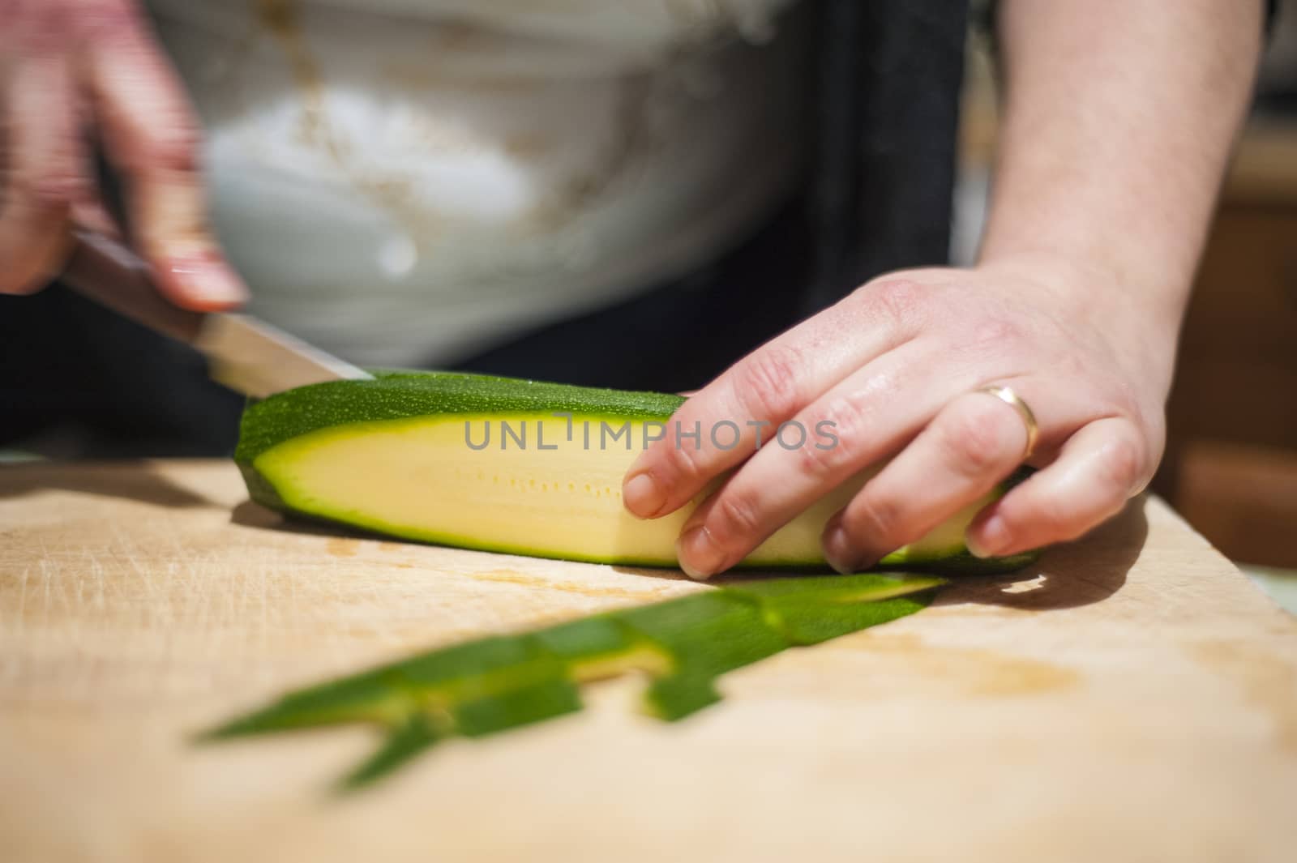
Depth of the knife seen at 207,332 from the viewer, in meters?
About 0.274 meters from the camera.
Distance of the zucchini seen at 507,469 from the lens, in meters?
I'd say 0.249 meters.
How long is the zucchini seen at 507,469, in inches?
Best guess, 7.0 inches.
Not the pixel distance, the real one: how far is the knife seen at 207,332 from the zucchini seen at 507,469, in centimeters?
Just about 8.8 centimeters.
